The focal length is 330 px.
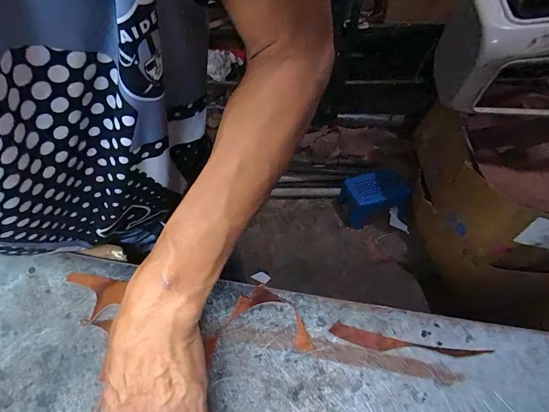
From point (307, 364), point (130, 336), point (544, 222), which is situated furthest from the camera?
point (544, 222)

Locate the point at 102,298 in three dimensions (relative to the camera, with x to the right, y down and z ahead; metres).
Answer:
(-0.188, 0.101, 0.350)

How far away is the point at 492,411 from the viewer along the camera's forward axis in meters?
0.31

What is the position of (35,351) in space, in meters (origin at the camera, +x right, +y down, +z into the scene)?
(-0.245, 0.148, 0.322)

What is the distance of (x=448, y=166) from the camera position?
1.32 meters

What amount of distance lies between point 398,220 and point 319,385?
1345mm

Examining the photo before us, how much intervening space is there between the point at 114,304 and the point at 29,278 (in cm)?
11.0

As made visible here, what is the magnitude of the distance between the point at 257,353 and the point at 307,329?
56 mm

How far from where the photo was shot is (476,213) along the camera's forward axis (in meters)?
1.19

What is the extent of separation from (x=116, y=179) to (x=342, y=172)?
1472mm

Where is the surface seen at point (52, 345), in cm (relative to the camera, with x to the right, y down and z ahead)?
(-22.9, 14.4, 32.6)

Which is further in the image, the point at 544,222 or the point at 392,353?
the point at 544,222

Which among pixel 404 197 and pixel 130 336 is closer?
pixel 130 336

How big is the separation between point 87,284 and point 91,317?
39 mm

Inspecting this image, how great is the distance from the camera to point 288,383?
32.0 centimetres

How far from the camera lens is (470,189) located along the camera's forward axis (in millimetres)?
1215

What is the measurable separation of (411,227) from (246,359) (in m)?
1.29

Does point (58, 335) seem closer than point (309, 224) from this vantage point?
Yes

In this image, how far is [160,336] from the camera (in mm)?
230

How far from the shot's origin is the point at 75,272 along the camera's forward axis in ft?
1.20

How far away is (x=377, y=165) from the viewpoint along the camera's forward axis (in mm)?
1699

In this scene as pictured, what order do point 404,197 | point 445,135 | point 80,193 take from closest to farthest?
1. point 80,193
2. point 445,135
3. point 404,197

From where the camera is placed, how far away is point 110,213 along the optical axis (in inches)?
12.57
